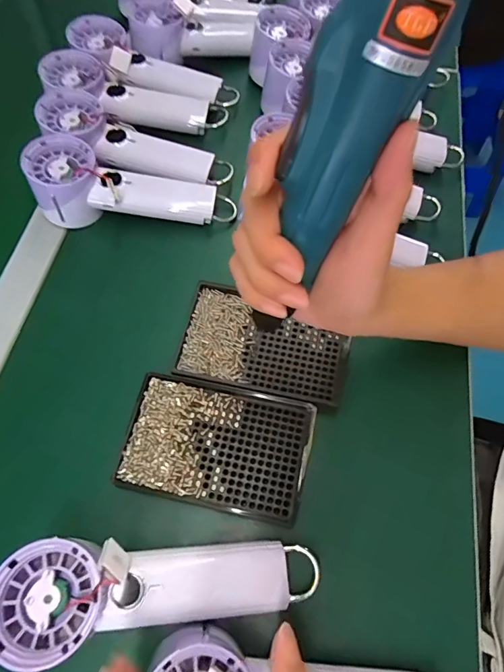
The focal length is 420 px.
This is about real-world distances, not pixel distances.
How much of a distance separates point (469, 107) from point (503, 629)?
1.198 metres

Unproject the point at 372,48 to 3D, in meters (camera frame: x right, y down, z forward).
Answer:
(0.041, -0.098, 0.143)

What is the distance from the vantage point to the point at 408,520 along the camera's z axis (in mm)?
489

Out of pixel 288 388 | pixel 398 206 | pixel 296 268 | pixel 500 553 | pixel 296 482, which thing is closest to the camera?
pixel 398 206

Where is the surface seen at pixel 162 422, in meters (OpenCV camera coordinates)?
(-0.070, 0.067, 0.325)

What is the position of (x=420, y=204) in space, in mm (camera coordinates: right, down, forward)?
(165, -129, 411)

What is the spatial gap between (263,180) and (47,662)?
0.275m

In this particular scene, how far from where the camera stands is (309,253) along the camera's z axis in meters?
0.216

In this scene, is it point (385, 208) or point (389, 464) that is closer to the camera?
point (385, 208)

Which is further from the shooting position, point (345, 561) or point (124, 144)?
point (345, 561)

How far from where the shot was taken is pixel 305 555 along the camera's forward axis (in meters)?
0.290

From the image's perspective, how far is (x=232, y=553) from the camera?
280 millimetres

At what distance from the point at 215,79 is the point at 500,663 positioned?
626 mm

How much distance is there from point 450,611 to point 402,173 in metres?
0.462

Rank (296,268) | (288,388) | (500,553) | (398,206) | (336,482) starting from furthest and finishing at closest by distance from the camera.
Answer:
(336,482) > (500,553) > (288,388) > (296,268) > (398,206)

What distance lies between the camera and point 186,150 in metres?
0.436

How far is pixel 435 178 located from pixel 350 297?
276 millimetres

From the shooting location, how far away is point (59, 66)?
0.449 m

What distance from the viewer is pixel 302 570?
284mm

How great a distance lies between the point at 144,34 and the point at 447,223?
398 mm

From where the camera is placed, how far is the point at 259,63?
0.488 m

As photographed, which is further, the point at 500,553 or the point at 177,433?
the point at 500,553

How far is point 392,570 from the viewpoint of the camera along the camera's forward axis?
465 mm
